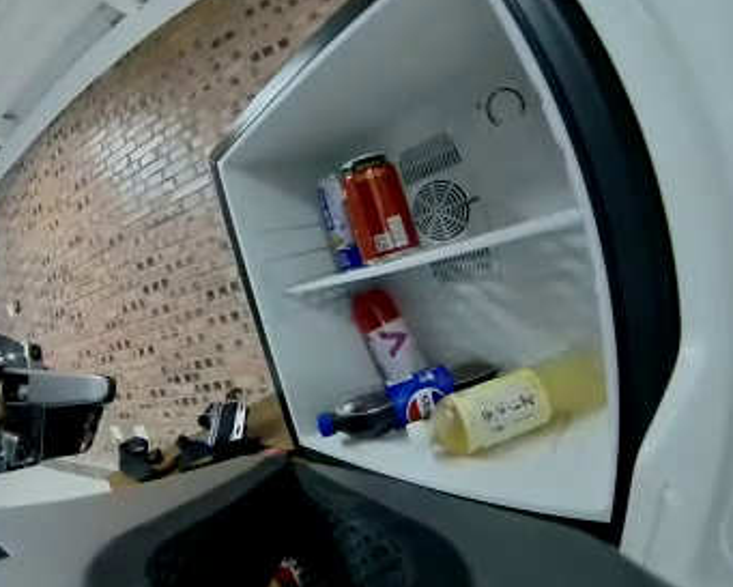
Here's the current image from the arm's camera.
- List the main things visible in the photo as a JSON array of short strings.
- ["open mini fridge", "white shelf", "red can", "blue and white can", "red and white bottle", "dark drink bottle with a blue label", "bottle of pale yellow drink", "brick wall"]
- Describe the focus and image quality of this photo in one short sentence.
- The image is somewhat soft and low in resolution, with wide-angle distortion and a tilted view.
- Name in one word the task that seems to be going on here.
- Fetching
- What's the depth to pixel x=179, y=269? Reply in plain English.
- In camera coordinates, pixel x=179, y=269 has a depth of 1.36m.
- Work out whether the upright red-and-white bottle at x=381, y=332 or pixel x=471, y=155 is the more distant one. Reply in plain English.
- As for the upright red-and-white bottle at x=381, y=332 and pixel x=471, y=155, the farther away is the upright red-and-white bottle at x=381, y=332.
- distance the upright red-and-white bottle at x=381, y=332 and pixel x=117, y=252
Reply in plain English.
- The actual distance between the upright red-and-white bottle at x=381, y=332 and pixel x=117, y=252 is close to 1.64m.
